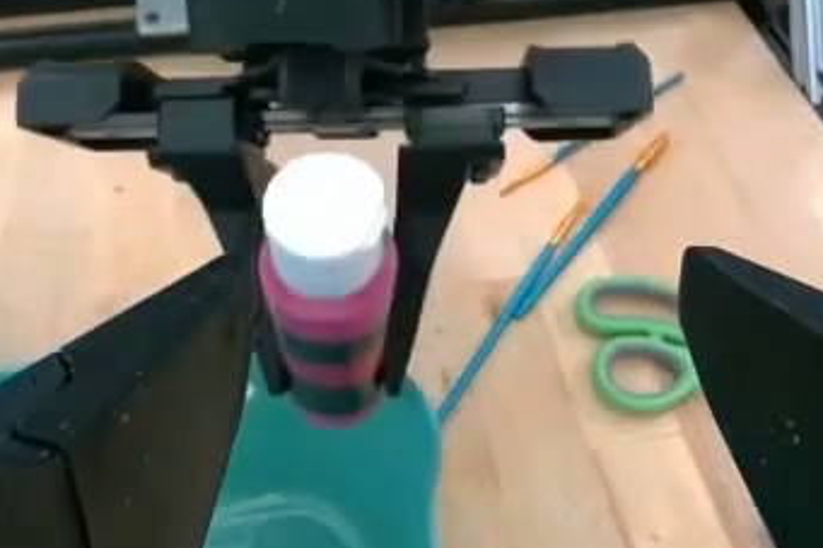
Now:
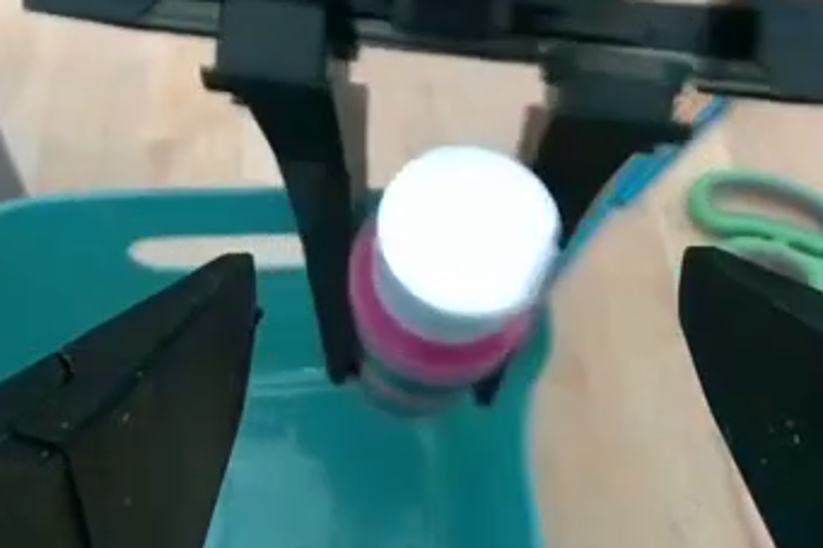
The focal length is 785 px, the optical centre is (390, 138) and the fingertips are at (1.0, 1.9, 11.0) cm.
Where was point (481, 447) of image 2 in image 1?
[400, 541]
